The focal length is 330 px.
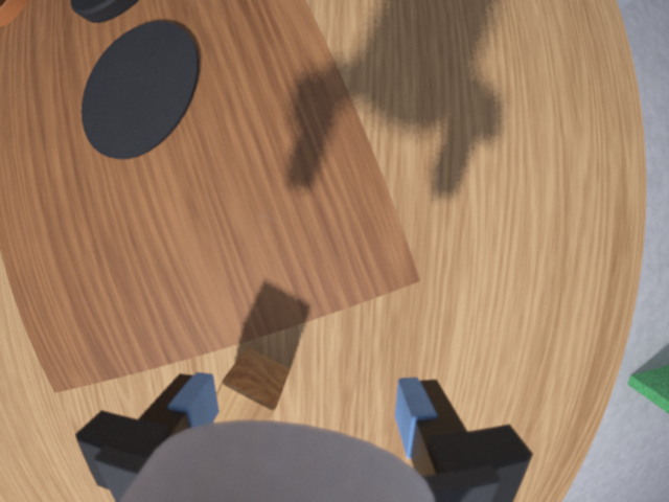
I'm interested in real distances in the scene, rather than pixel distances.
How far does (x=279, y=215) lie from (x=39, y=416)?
0.35 metres

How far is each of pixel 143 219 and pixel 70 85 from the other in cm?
14.0

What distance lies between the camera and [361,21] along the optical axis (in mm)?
164

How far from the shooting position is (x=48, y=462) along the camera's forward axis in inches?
9.07

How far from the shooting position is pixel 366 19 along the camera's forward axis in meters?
0.16

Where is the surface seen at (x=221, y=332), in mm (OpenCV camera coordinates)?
(-70, 50, 192)

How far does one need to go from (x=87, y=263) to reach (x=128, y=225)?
0.05 meters

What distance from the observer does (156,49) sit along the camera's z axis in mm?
167

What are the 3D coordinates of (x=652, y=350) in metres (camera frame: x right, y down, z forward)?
(1.622, 0.509, 1.052)

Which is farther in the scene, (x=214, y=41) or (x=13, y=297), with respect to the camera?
(x=13, y=297)

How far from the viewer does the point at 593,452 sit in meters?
1.13

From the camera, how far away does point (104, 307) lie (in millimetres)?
195

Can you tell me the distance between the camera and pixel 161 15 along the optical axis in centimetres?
16.7

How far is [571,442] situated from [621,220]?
0.19m

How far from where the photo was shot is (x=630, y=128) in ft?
0.53
